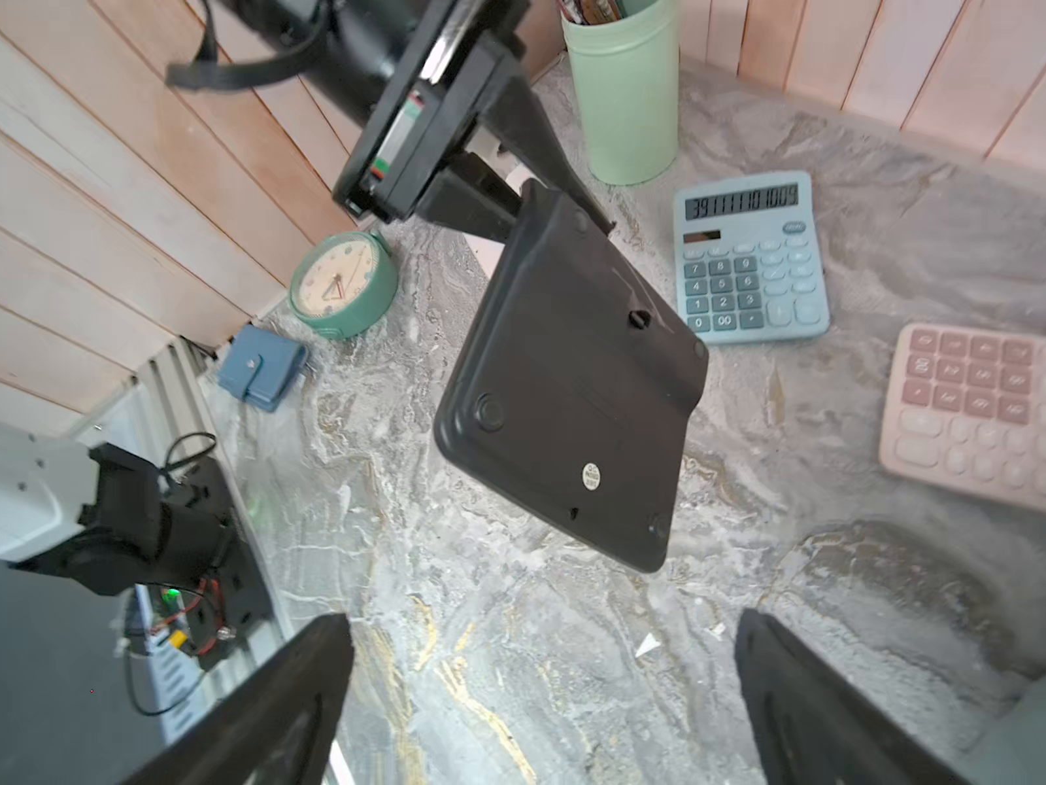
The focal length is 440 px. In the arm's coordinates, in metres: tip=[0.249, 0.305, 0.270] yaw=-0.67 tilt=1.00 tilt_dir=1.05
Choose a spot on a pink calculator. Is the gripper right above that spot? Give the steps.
Pink calculator: at (1018, 420)
Where the gripper would land: (631, 649)
Error right in the picture ≈ 0.267 m
Error up in the picture ≈ 0.126 m
Picture right, in the arm's axes = (cos(yaw), sin(yaw)) = (cos(-0.67), sin(-0.67)) = (0.784, -0.621)
Picture up, in the arm's axes = (-sin(yaw), cos(yaw)) = (0.621, 0.784)
Move = error right · picture right + error up · picture up = 0.267 · (0.784, -0.621) + 0.126 · (0.621, 0.784) = (0.288, -0.067) m
Target = tip + move = (0.249, 0.305) + (0.288, -0.067) = (0.537, 0.238) m
Length of the move = √(0.288² + (-0.067)²) = 0.296 m
Lined up (within 0.02 m)? 0.296 ≥ 0.02, so no
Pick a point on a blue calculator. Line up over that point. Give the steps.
Blue calculator: at (753, 266)
Where the gripper would land: (631, 649)
Error right in the picture ≈ 0.133 m
Error up in the picture ≈ 0.279 m
Picture right, in the arm's axes = (cos(yaw), sin(yaw)) = (cos(-0.67), sin(-0.67)) = (0.784, -0.621)
Picture up, in the arm's axes = (-sin(yaw), cos(yaw)) = (0.621, 0.784)
Move = error right · picture right + error up · picture up = 0.133 · (0.784, -0.621) + 0.279 · (0.621, 0.784) = (0.278, 0.136) m
Target = tip + move = (0.249, 0.305) + (0.278, 0.136) = (0.527, 0.441) m
Length of the move = √(0.278² + 0.136²) = 0.309 m
Lined up before the move (within 0.02 m)? 0.309 ≥ 0.02, so no
